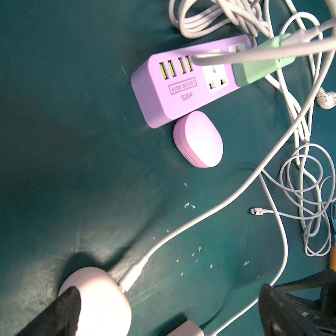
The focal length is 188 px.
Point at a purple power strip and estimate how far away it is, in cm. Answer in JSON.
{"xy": [174, 89], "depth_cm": 15.7}
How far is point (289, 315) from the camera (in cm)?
6.9
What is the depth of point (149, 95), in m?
0.158
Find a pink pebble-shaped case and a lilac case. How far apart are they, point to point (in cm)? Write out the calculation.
Pink pebble-shaped case: at (95, 299), depth ≈ 12.9 cm
Lilac case: at (197, 139), depth ≈ 18.3 cm
Offset across the image ≈ 13.8 cm
Depth offset = 18.3 - 12.9 = 5.4 cm
Distance = √(offset across the image² + depth offset²) = √(13.8² + 5.4²) = 14.8 cm
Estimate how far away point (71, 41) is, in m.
0.141
